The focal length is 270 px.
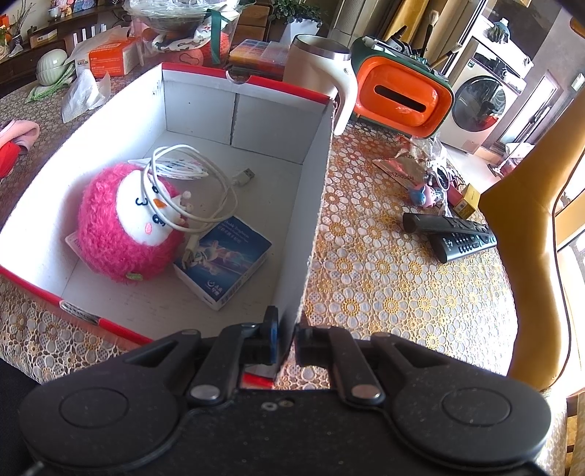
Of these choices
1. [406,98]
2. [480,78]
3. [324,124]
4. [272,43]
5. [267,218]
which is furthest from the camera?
[480,78]

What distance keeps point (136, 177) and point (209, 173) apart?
0.398 ft

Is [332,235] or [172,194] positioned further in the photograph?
[332,235]

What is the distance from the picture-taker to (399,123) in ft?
1.400

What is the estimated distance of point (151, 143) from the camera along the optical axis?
30.3cm

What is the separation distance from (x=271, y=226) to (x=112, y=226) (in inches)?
6.31

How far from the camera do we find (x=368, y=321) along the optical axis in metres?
0.260

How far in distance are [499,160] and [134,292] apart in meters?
2.681

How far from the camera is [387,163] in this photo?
0.383 m

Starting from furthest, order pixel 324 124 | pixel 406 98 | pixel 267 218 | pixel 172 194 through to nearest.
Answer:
pixel 406 98, pixel 267 218, pixel 324 124, pixel 172 194

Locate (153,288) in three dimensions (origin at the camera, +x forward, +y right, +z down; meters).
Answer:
(0.221, -0.121, 0.034)

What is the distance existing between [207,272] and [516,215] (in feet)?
2.666

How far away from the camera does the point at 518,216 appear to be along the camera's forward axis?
0.566m

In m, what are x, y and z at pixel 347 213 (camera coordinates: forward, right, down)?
(0.325, 0.072, -0.045)

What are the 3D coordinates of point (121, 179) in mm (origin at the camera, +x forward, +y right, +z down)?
(177, -130, -55)

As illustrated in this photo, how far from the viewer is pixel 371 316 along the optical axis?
0.264m

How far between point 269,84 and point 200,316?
0.797 ft

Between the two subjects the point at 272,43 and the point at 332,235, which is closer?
the point at 332,235

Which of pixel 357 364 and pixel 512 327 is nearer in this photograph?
pixel 357 364

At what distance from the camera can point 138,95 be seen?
22.7 centimetres

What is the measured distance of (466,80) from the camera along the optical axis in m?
1.151

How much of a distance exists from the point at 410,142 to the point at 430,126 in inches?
3.28

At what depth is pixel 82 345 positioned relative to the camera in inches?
7.07
